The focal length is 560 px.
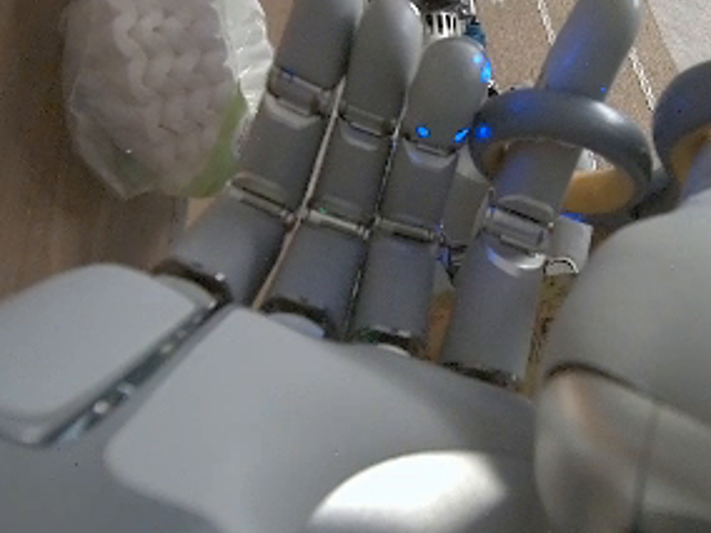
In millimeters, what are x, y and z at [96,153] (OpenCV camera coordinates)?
(-120, -52, 298)

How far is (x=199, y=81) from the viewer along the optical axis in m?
0.307

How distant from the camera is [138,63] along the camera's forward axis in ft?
0.966

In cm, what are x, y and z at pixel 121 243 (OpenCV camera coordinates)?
(-13.0, -1.4, 36.0)

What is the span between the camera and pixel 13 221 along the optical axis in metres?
0.280

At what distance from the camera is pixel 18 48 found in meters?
0.294

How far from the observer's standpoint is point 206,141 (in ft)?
1.056

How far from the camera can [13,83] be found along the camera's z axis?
289mm

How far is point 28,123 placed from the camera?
0.974ft

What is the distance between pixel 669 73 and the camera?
692 millimetres

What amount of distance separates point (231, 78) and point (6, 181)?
0.109m

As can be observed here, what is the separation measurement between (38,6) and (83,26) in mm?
39

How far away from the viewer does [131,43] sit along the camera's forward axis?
29.2 centimetres

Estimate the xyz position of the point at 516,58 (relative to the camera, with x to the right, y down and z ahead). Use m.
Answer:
(0.235, -0.279, 0.756)

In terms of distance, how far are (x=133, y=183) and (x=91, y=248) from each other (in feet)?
0.135
